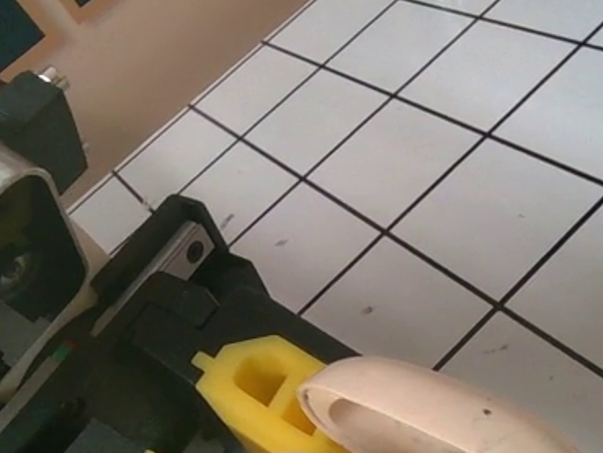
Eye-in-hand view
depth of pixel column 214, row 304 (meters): 0.14
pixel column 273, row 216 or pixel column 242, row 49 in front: pixel column 273, row 216
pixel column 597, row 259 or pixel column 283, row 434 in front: pixel column 283, row 434
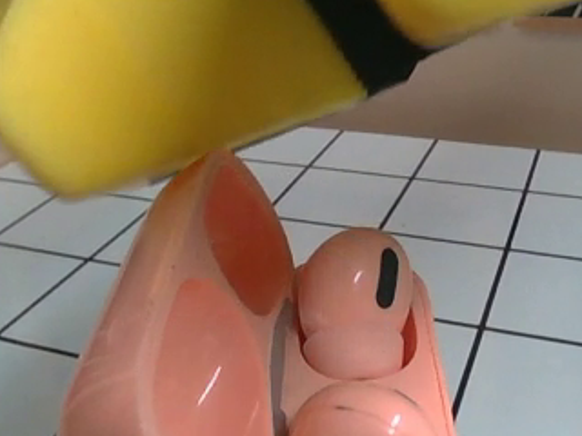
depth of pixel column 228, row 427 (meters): 0.07
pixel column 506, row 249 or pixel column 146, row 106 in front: pixel column 146, row 106
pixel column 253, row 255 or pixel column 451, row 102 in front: pixel column 253, row 255
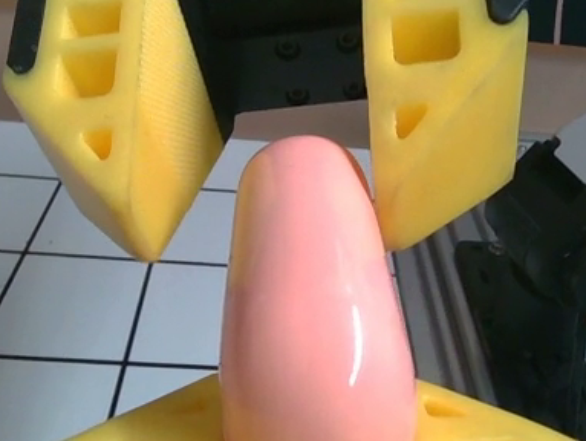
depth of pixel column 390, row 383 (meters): 0.06
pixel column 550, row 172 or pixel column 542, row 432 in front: pixel column 542, row 432
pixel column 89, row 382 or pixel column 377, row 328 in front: pixel column 377, row 328
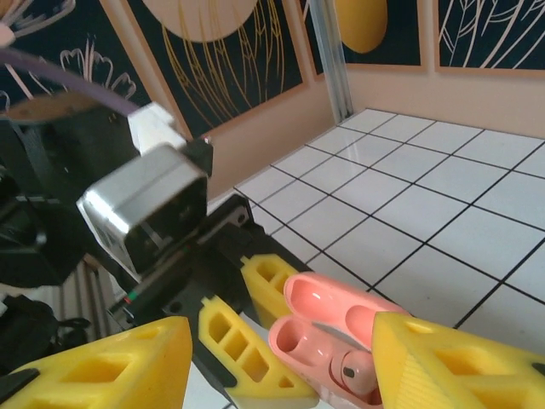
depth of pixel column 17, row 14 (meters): 0.52
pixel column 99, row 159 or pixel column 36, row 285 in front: pixel column 99, row 159
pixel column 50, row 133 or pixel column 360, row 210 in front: pixel column 50, row 133
